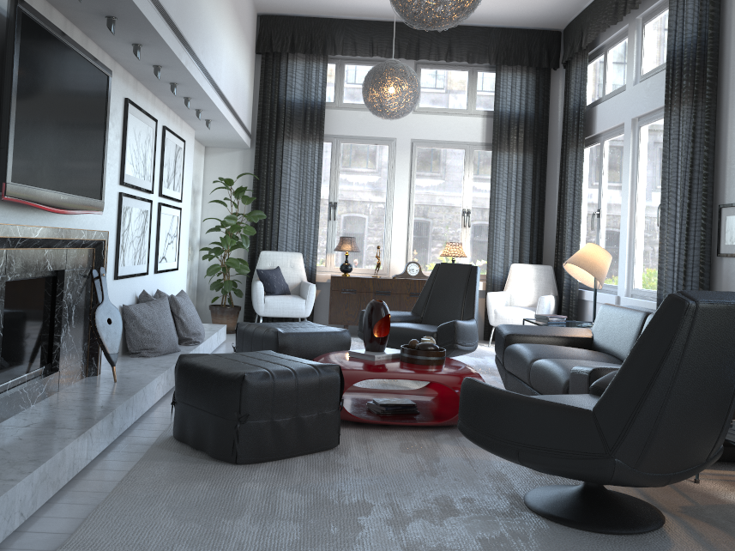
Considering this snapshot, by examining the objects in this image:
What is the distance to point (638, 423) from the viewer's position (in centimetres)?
235

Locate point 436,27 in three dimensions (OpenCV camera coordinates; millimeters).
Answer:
(345, -1247, 3761)

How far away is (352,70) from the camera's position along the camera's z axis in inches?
315

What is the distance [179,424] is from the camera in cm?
336

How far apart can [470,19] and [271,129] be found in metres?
2.35

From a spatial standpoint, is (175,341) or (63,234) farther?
(175,341)

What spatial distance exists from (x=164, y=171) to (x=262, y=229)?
2342mm

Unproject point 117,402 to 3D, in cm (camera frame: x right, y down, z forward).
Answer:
(-112, 57, 341)

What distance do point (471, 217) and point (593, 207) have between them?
4.33ft

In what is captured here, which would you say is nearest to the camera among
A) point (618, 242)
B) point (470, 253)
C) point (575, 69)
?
point (618, 242)

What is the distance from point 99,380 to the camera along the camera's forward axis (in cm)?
389

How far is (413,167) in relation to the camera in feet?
26.4

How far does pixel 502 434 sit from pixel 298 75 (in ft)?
19.5

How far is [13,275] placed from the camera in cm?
303

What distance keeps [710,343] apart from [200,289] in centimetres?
629

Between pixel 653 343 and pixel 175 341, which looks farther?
pixel 175 341

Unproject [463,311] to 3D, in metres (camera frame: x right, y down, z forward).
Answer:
(0.71, 0.26, 5.71)

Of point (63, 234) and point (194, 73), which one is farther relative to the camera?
point (194, 73)

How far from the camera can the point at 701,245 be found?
16.2 ft

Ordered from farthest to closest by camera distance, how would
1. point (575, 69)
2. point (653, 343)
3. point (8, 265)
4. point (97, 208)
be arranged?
point (575, 69), point (97, 208), point (8, 265), point (653, 343)

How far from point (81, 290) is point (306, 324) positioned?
5.41ft

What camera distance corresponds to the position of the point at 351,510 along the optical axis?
2650 millimetres

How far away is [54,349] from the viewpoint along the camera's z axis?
3535 mm
